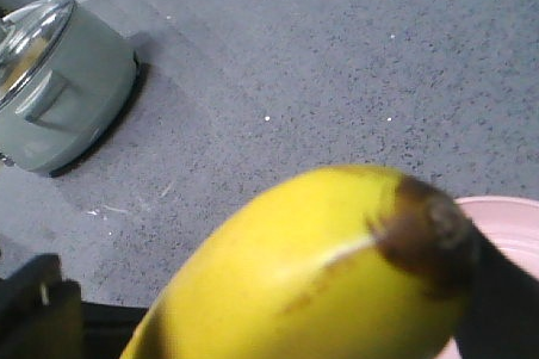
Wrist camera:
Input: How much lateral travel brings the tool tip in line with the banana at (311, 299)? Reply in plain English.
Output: With respect to the gripper tips, the lateral displacement of the banana at (311, 299) is 0.6cm to the right.
